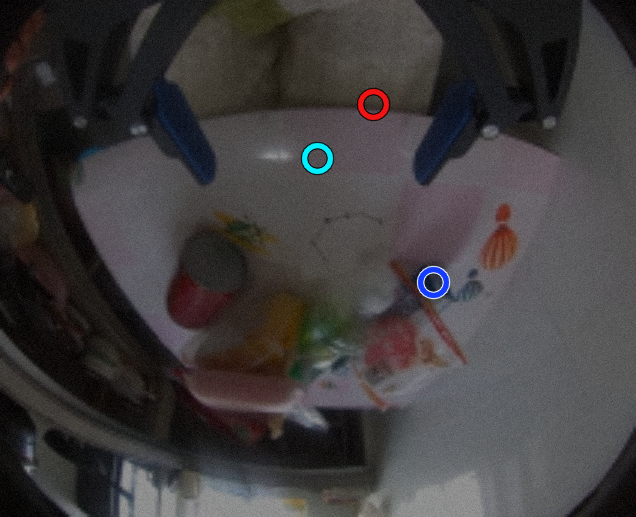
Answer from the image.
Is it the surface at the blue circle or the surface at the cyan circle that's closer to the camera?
the surface at the cyan circle
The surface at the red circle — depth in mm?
about 165 mm
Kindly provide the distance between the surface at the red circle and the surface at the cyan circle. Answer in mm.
about 64 mm
